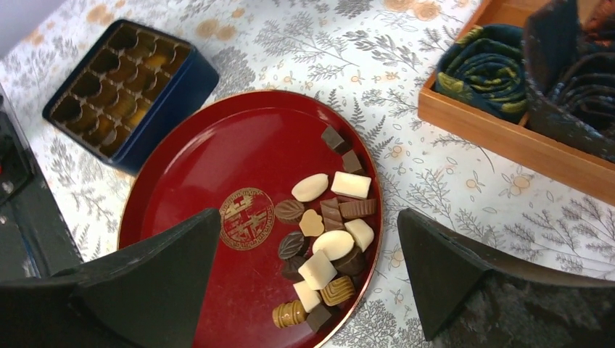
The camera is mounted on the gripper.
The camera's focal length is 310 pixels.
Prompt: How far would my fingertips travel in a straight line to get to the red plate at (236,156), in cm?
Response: Approx. 25.2 cm.

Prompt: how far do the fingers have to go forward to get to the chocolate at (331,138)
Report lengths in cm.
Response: Approx. 15.8 cm.

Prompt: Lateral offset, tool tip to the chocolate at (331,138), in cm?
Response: Right 2.3 cm.

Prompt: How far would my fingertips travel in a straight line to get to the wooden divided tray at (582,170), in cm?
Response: Approx. 23.9 cm.

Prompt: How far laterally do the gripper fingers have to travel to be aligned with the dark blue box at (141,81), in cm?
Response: Left 23.5 cm.

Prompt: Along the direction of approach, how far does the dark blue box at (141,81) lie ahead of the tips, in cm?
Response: Approx. 29.9 cm.

